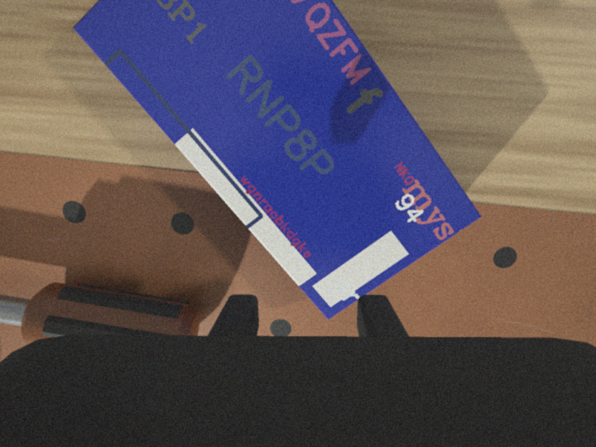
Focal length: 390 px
What's the z-distance of the screwdriver at (96,313) from the camera? No need to be exact. Don't use digits. fourteen centimetres
Does the box at (289,132) appear closer to the camera than point (76,209) in this picture? (Y/N) Y
What's the depth to point (185,21)? No need to be exact. Don't use digits. eleven centimetres
Camera distance of point (562,87)? No need to be exact. Don't use digits. thirteen centimetres
I need to know which of point (401,62) and point (455,305) is farther from the camera. point (455,305)
What distance is there between the screwdriver at (96,313) and the box at (289,132)? No need to be exact. Don't use digits. nine centimetres
Compute the depth of point (162,323) in camera coordinates. No need to be exact. Don't use digits. fourteen centimetres
how far point (162,323) from point (401,62)
No need to be exact. Don't use digits. twelve centimetres
